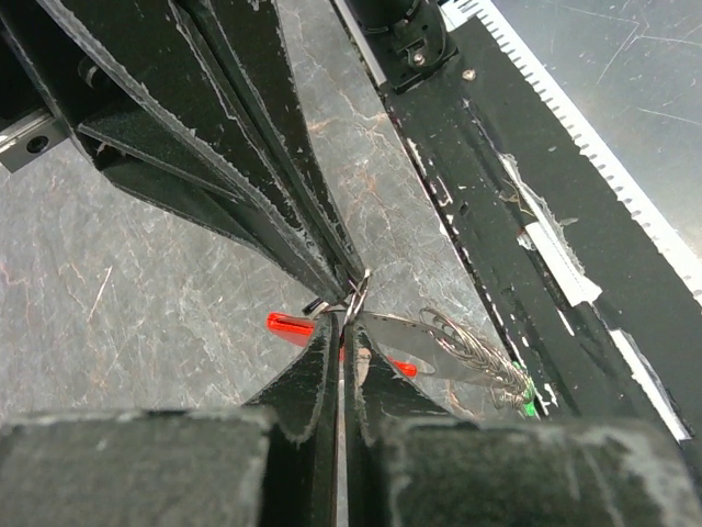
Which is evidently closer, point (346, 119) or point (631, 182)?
point (631, 182)

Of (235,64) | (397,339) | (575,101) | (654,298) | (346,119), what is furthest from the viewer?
(346,119)

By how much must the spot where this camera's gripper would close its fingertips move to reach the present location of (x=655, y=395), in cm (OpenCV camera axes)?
(18.5, 6.0, 13.4)

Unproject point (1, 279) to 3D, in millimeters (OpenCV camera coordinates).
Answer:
(-496, 23, 664)

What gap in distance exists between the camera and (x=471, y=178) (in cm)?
39.2

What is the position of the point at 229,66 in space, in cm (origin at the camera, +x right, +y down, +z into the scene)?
(-2.4, -3.9, 9.4)

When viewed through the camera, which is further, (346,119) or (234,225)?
(346,119)

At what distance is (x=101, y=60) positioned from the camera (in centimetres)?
8.0

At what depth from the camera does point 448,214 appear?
0.389m

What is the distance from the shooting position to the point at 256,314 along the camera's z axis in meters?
0.441

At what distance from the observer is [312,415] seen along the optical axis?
7.5cm

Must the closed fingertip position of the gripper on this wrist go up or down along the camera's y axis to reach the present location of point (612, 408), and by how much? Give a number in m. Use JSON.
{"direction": "down", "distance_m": 0.071}

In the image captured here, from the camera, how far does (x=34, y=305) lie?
0.604 meters

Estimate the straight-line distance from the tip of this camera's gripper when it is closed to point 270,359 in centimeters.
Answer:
28.4

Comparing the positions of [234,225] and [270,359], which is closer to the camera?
[234,225]

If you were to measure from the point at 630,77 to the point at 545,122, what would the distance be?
0.067 metres

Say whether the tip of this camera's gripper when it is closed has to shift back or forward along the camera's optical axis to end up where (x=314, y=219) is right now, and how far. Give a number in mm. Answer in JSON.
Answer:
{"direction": "back", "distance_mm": 33}

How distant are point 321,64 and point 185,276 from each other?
274 mm

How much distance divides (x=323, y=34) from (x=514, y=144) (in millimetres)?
282

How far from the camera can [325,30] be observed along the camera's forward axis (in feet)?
1.772

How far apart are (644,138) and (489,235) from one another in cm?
12.7

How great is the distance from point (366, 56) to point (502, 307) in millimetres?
305

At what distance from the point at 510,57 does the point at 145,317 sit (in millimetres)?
442

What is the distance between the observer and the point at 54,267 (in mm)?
615

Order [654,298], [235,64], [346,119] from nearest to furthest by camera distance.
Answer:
[235,64] < [654,298] < [346,119]

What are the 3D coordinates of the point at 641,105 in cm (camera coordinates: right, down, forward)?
(21.4, -11.6, 34.9)

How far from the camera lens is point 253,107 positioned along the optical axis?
0.326 ft
